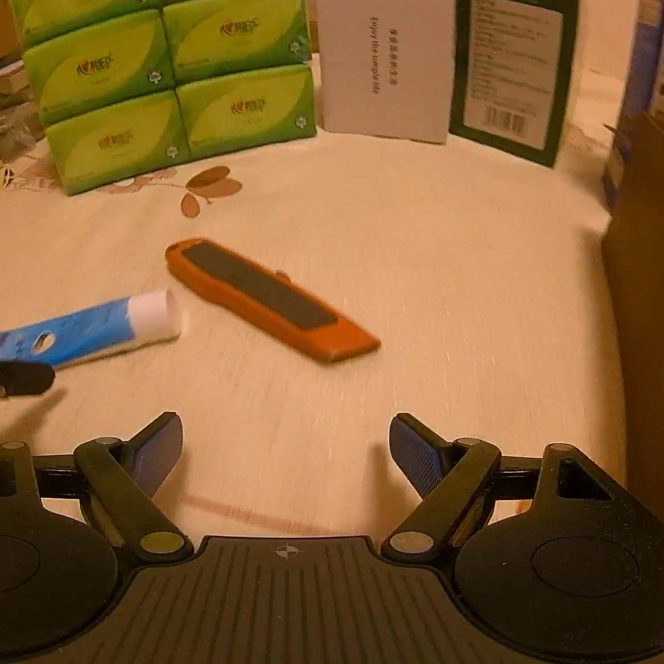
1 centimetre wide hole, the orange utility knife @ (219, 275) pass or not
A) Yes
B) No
B
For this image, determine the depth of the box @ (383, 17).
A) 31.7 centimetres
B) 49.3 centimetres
A
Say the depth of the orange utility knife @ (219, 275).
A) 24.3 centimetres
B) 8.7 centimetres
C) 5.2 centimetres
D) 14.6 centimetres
A
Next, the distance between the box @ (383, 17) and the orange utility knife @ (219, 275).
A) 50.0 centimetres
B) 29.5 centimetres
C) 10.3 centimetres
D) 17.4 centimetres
B
